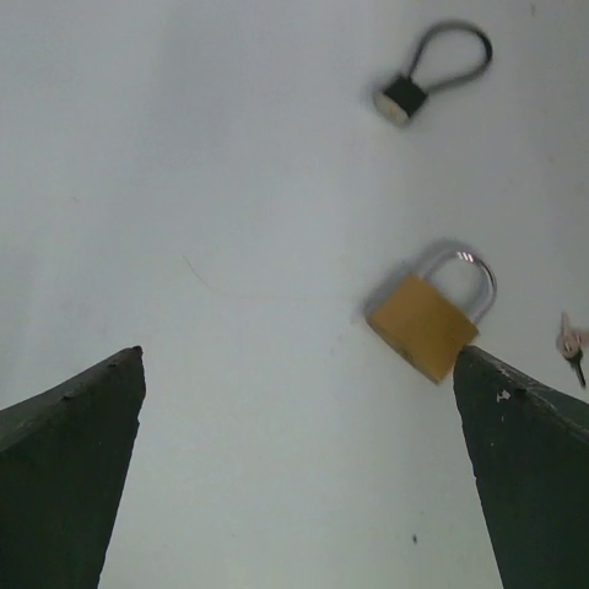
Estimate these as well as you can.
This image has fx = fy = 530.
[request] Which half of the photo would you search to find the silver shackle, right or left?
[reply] right
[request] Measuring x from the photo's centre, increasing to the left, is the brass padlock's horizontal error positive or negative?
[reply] negative
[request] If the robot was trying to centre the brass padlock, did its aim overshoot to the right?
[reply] no
